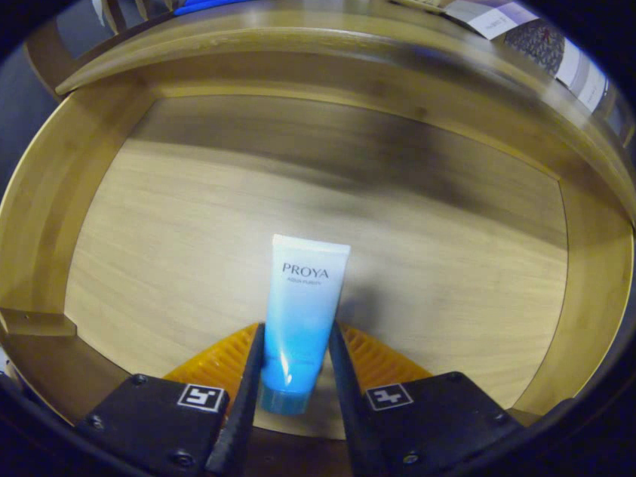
Camera distance of pixel 243,160?
A: 0.279 m
B: 0.173 m
Answer: B: 0.173 m
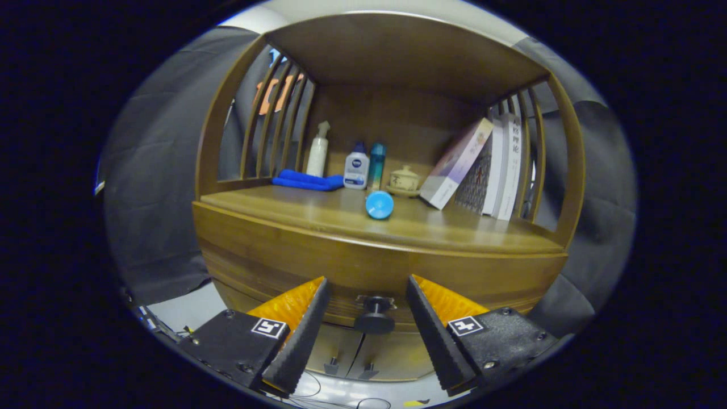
Camera distance of the small lidded ceramic pot at 404,180?
A: 0.562 m
B: 0.401 m
C: 0.204 m
D: 0.286 m
Answer: B: 0.401 m
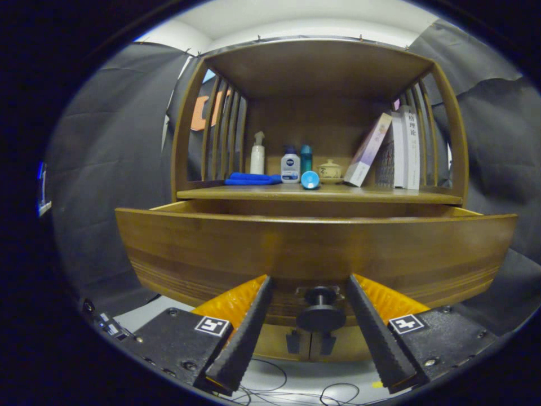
Camera distance of the countertop at 407,195?
A: 1.025 m
B: 2.192 m
C: 0.480 m
D: 0.224 m
Answer: D: 0.224 m
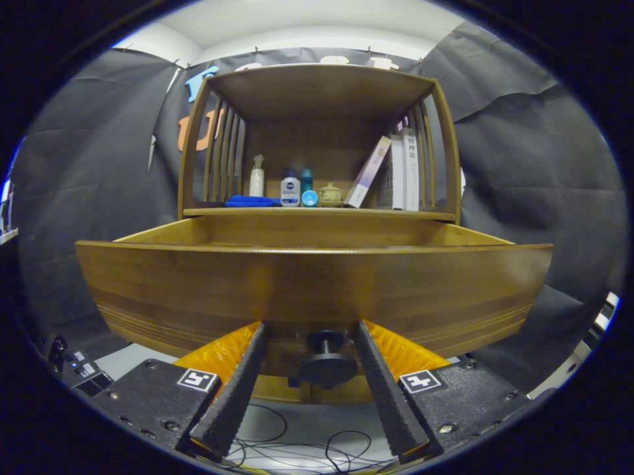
Camera distance of the drawer at 311,290?
A: 0.209 m
B: 0.141 m
Answer: B: 0.141 m
